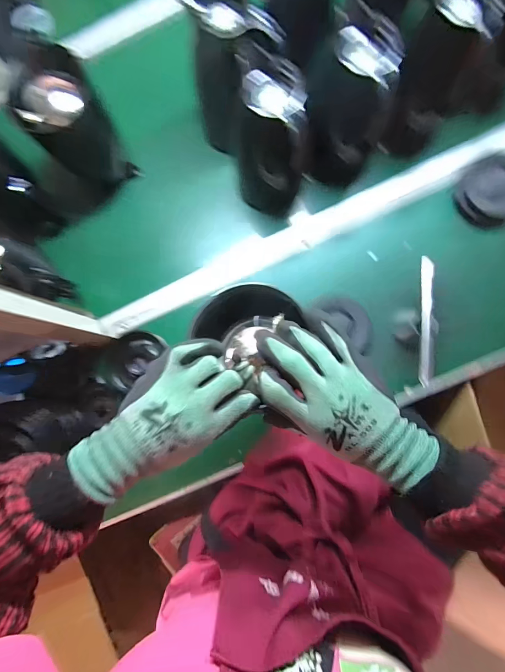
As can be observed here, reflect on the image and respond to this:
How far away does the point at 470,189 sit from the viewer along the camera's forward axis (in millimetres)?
619

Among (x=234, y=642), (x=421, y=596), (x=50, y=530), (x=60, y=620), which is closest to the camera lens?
(x=234, y=642)

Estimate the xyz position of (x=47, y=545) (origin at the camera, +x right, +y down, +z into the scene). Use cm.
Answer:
(-16.8, 17.2, 23.9)

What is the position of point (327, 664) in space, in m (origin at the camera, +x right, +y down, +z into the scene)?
(0.055, 0.243, 0.215)

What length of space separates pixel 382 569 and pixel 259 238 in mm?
616

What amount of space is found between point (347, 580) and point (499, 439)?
731 mm

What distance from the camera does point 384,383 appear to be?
0.594 metres

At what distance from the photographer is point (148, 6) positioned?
0.675 meters

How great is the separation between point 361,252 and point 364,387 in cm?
41.9

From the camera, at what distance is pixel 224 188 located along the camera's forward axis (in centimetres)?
64.8

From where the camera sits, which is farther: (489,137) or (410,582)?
(489,137)

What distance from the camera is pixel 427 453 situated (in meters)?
0.265

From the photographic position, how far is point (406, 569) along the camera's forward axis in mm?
467

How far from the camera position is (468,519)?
0.237 metres

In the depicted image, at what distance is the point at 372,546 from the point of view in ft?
1.639

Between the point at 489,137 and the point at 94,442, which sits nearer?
the point at 94,442

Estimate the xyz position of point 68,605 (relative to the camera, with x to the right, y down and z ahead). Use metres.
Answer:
(-0.402, 0.590, 0.626)

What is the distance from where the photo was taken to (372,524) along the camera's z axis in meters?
0.505

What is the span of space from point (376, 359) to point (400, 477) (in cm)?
34.6

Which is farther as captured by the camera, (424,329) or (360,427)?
(424,329)

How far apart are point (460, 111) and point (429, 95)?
5.6 cm

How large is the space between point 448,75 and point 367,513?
0.714 metres

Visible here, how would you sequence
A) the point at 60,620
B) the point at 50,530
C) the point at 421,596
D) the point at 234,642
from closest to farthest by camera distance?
the point at 234,642
the point at 50,530
the point at 421,596
the point at 60,620
